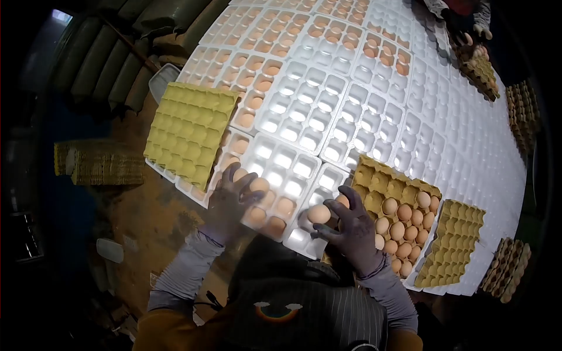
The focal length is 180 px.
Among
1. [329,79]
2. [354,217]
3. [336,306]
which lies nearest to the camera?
[336,306]

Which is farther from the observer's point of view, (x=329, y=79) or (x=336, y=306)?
(x=329, y=79)

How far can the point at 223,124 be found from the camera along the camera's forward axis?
44.8cm

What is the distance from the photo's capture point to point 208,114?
472mm

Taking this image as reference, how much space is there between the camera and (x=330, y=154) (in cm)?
48.3

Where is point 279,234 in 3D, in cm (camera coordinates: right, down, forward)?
(1.6, 16.7, 47.1)

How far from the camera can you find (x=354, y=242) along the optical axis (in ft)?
0.884

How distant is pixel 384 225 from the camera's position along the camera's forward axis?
36.9 cm

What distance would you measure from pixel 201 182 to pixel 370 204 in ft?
1.450

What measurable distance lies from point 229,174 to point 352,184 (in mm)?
272

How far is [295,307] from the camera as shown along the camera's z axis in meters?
0.195

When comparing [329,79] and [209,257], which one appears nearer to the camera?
[209,257]

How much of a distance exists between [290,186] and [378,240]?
11.09 inches

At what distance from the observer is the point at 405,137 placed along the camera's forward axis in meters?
0.438

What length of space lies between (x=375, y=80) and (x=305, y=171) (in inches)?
13.85

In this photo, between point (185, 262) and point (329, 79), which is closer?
point (185, 262)

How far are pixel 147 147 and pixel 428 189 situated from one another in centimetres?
88.4

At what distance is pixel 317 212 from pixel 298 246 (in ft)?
0.570

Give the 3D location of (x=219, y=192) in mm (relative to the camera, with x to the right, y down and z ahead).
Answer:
(-103, 38, 337)

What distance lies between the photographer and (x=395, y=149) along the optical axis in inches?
15.56

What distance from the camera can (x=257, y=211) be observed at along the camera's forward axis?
0.478m

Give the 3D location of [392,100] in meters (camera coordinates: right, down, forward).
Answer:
(0.339, -0.206, 0.396)

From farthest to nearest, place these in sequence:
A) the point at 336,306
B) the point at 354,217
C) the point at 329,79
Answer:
the point at 329,79
the point at 354,217
the point at 336,306
